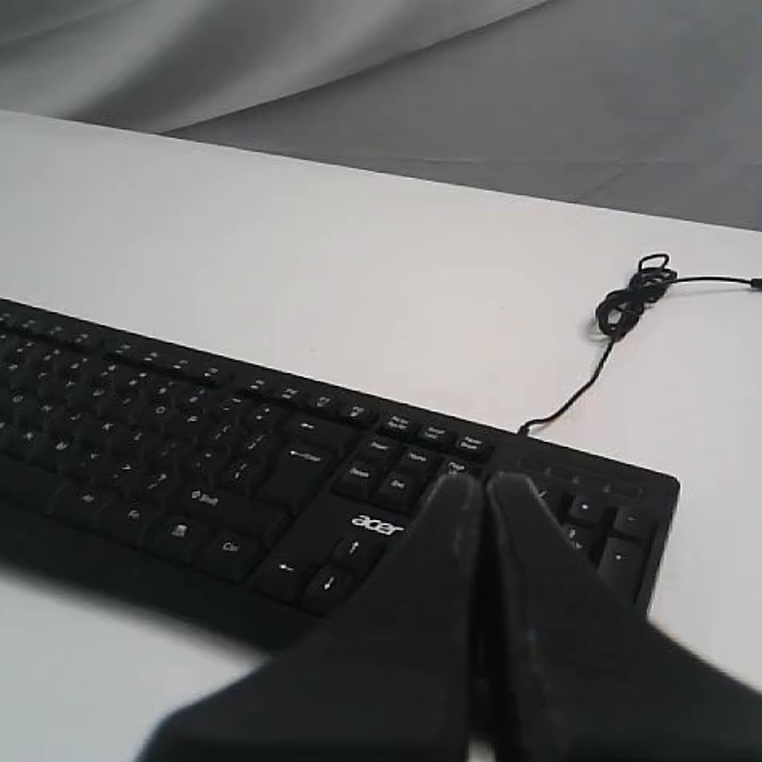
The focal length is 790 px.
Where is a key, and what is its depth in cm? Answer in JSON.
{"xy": [621, 564], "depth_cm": 31.1}
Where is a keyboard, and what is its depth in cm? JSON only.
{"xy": [226, 495], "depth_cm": 34.2}
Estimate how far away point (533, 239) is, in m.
0.621
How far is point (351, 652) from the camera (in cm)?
6.8
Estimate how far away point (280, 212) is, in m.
0.654
